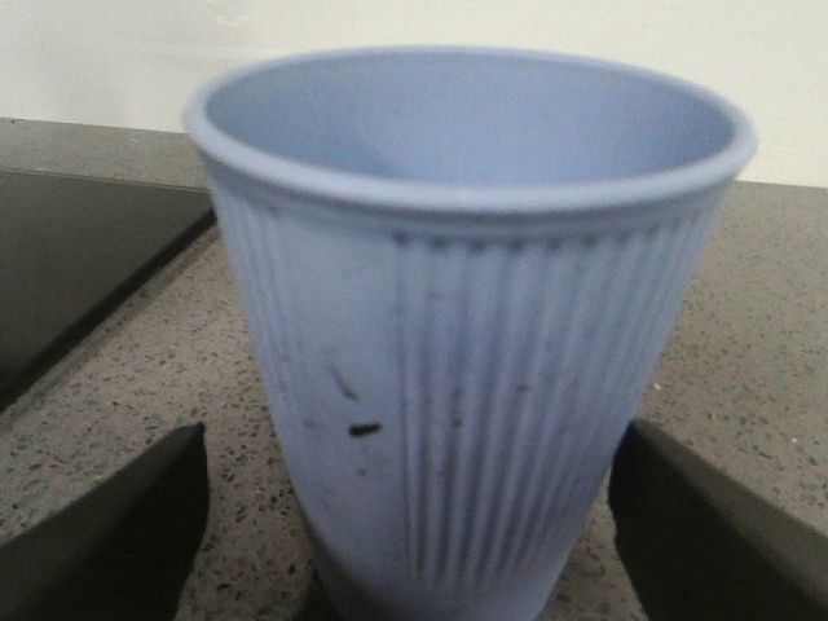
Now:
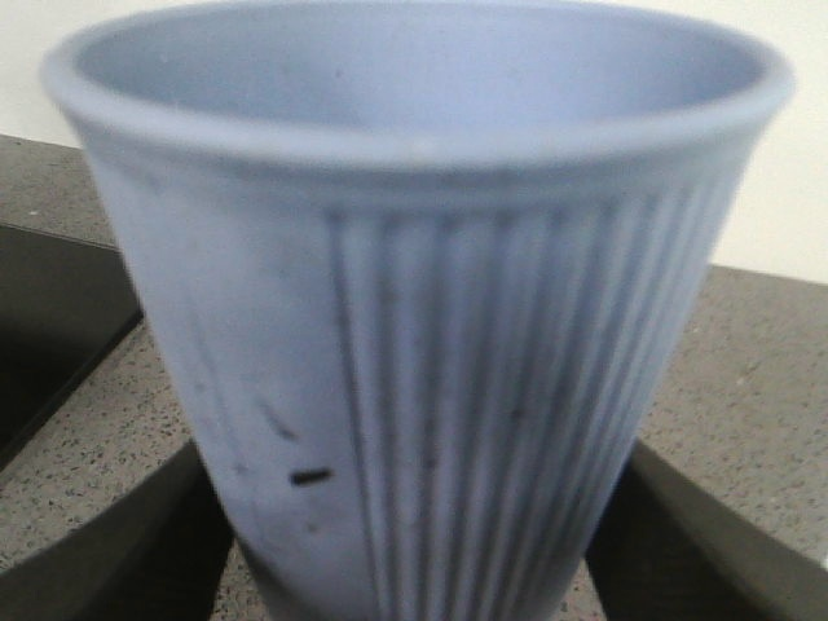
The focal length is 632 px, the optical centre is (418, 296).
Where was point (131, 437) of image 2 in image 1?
[207, 339]
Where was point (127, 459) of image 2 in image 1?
[208, 358]
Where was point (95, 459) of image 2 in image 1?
[165, 361]
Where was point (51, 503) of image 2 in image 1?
[115, 404]
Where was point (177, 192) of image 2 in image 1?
moved
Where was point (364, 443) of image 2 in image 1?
moved
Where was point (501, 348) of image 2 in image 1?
moved
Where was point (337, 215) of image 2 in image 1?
moved
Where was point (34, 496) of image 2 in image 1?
[90, 398]
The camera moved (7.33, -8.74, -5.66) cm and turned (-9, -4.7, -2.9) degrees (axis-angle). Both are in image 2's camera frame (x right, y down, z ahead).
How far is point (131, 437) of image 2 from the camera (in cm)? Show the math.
Same point in image 1: (207, 339)
Lens distortion: small
Corrected for the turn = (207, 339) rotated by (9, 4.7, 2.9) degrees = (263, 230)
Parallax in y = 230 - 437 = -207 px
Pixels from centre = 230 - 296 = -66 px
Depth = (focal length * move down - pixels from centre * move ahead) / parallax = (632 * (-8.74) - (-66) * (-5.66)) / (-207) = (-5523.68 - 373.56) / (-207) = -5897.24 / (-207) = 28.5 cm
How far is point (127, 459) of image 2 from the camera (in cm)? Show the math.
Same point in image 1: (208, 358)
Lens distortion: small
Corrected for the turn = (208, 358) rotated by (9, 4.7, 2.9) degrees = (264, 249)
Parallax in y = 249 - 459 = -210 px
Pixels from centre = 249 - 296 = -47 px
Depth = (focal length * move down - pixels from centre * move ahead) / parallax = (632 * (-8.74) - (-47) * (-5.66)) / (-210) = (-5523.68 - 266.02) / (-210) = -5789.7 / (-210) = 27.6 cm
